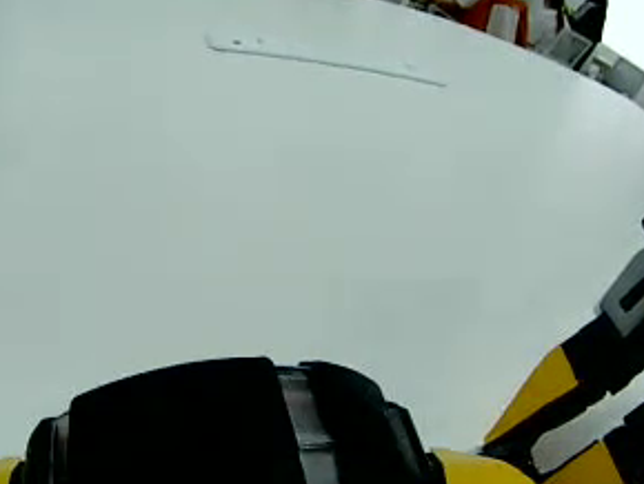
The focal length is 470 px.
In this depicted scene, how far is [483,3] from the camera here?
10.145ft

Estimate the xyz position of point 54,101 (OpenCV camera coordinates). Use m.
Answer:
(-0.184, -0.099, 0.280)

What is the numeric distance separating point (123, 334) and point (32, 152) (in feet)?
0.464

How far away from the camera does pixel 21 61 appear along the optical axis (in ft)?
1.037

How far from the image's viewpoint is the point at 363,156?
0.332 m

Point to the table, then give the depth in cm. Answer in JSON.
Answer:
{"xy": [118, 158], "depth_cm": 24.9}

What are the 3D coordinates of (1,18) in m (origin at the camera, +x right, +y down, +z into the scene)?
(-0.345, -0.250, 0.389)

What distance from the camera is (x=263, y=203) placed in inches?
10.06

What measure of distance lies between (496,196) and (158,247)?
25.9 cm

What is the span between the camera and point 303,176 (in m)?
0.288

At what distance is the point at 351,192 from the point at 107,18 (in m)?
0.365

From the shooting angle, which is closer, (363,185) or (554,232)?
(363,185)

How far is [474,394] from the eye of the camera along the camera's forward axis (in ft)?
0.641

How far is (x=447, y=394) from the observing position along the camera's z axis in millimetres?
191

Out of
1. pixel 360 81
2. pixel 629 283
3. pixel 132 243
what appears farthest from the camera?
pixel 360 81

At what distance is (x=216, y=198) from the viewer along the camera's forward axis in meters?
0.246

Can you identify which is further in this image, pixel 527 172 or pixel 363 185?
pixel 527 172

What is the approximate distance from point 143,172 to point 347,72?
302mm
